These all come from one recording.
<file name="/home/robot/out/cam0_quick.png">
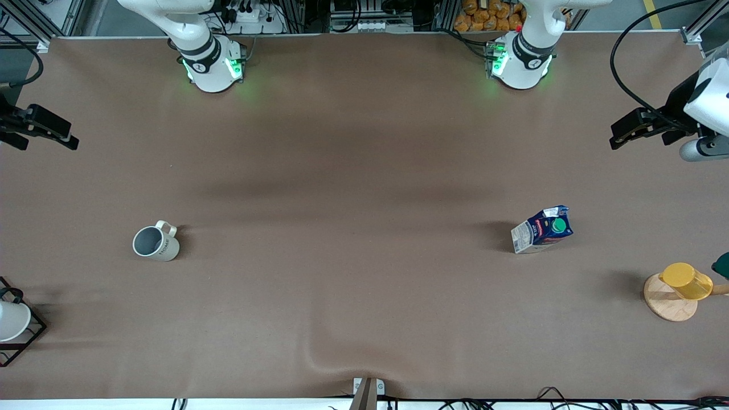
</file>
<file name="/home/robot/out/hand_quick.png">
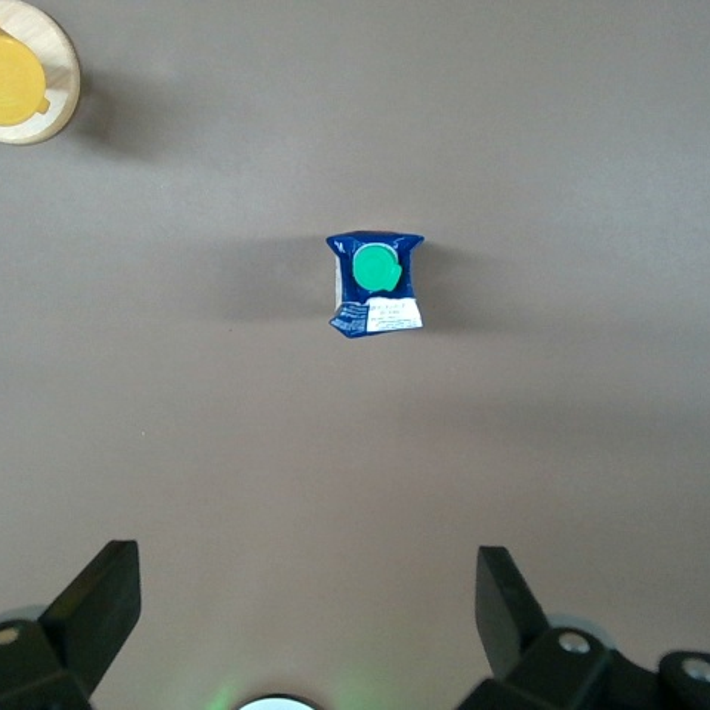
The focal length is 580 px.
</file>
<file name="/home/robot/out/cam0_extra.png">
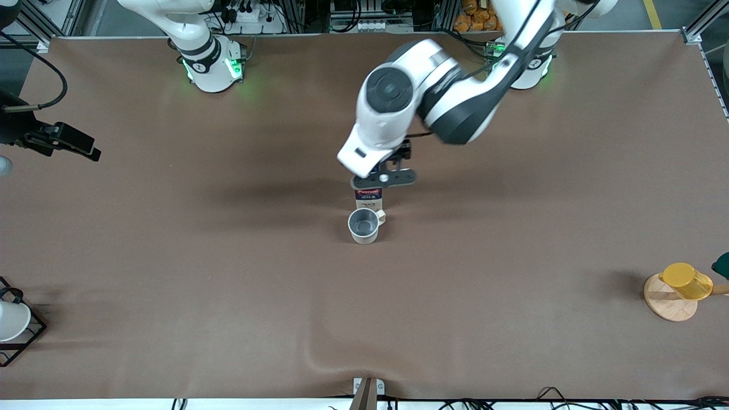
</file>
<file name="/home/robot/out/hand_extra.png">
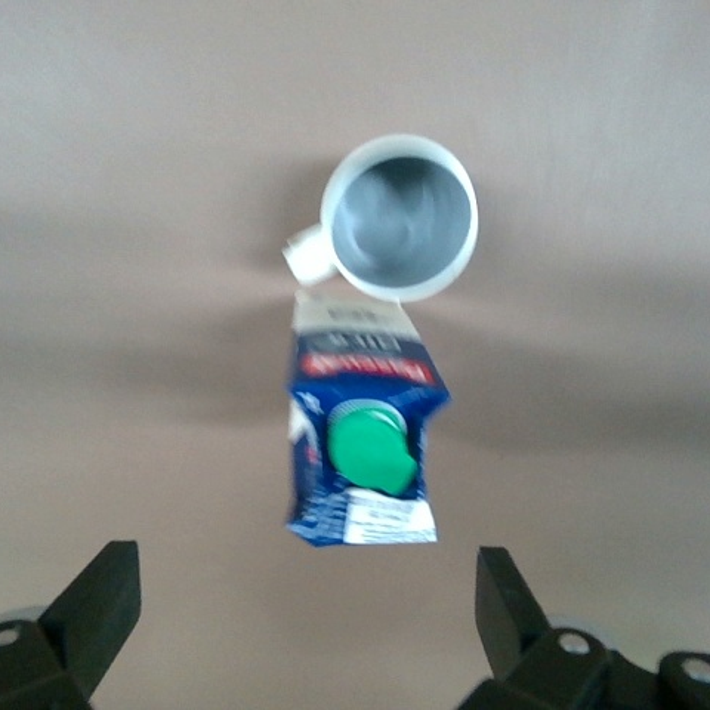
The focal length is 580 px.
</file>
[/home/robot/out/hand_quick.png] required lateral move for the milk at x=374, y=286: right
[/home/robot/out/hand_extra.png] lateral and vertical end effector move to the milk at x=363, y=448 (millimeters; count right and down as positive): (17, -22)
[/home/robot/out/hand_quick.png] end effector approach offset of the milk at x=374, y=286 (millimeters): 242
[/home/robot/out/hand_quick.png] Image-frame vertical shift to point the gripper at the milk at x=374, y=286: up
